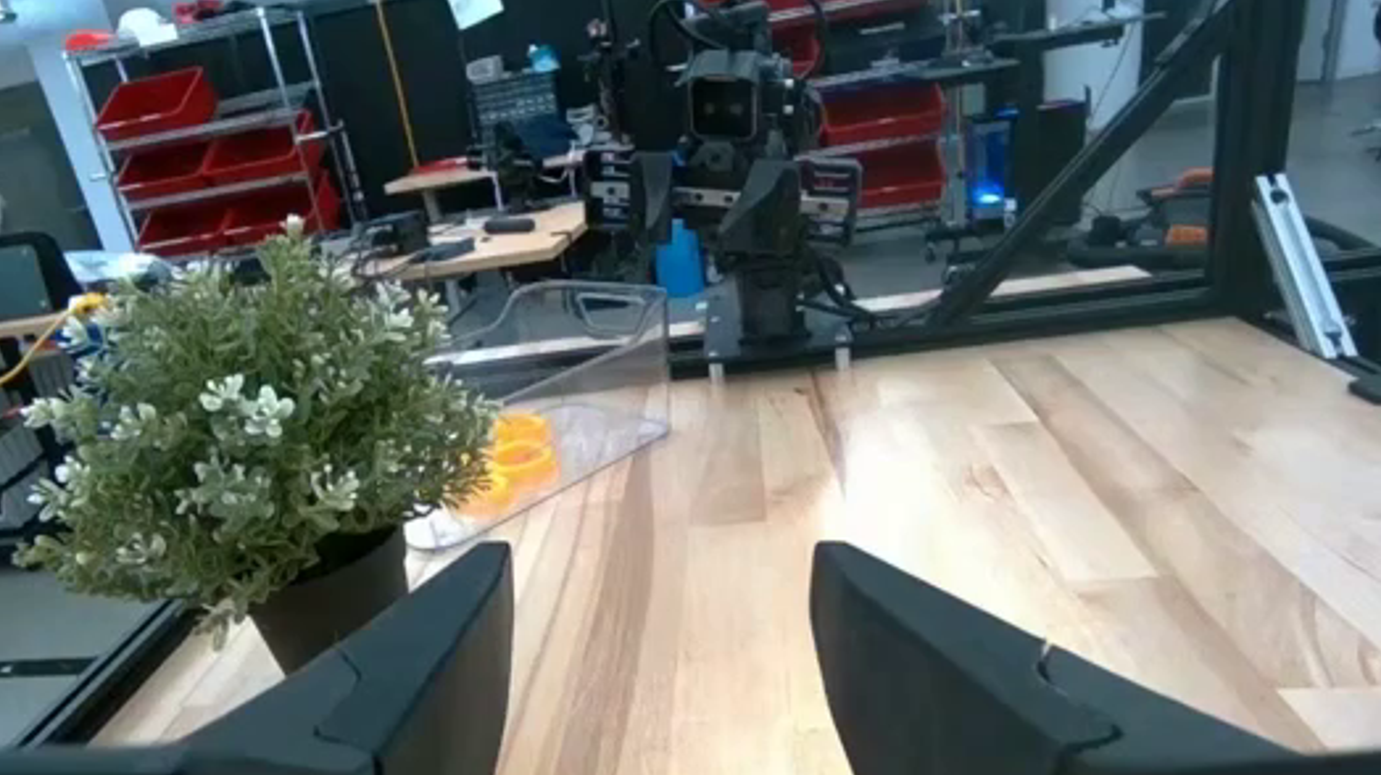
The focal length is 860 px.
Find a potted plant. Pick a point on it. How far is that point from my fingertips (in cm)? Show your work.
Where the fingertips would meet: at (668, 585), depth ≈ 11.0 cm
Potted plant: at (270, 430), depth ≈ 31.0 cm
Forward = object depth − fingertip depth = 31.0 − 11.0 = 20.0 cm
Right of the fingertips ≈ -12.6 cm
Down from the fingertips ≈ -2.1 cm
Distance = √(forward² + right² + down²) = √(20.0² + (-12.6)² + (-2.1)²) = 23.7 cm
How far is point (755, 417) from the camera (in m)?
0.67
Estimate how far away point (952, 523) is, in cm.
47.5
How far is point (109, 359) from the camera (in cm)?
34.2
